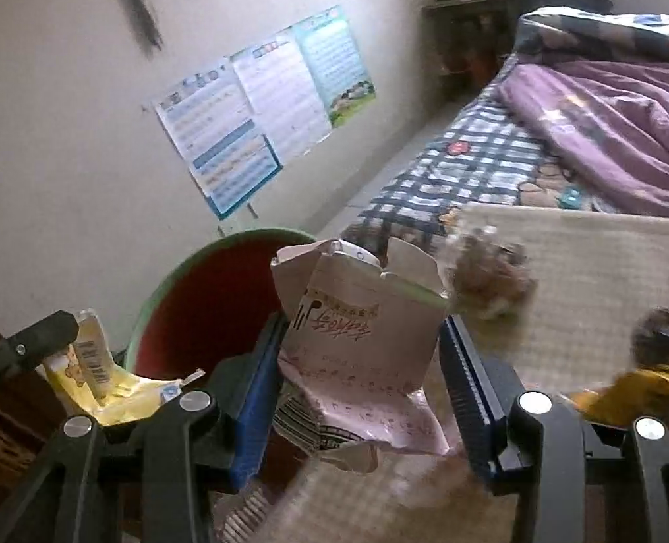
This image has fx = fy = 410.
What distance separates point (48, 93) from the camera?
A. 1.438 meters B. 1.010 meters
B. 1.010 meters
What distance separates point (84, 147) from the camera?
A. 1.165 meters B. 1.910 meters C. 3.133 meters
A. 1.165 meters
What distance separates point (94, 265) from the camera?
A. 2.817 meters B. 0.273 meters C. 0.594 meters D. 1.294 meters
D. 1.294 meters
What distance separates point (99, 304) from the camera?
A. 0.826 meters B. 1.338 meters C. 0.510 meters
B. 1.338 meters
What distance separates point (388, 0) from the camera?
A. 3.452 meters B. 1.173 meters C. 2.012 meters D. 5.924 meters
C. 2.012 meters
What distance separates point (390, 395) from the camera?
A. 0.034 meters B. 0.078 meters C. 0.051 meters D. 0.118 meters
D. 0.118 meters
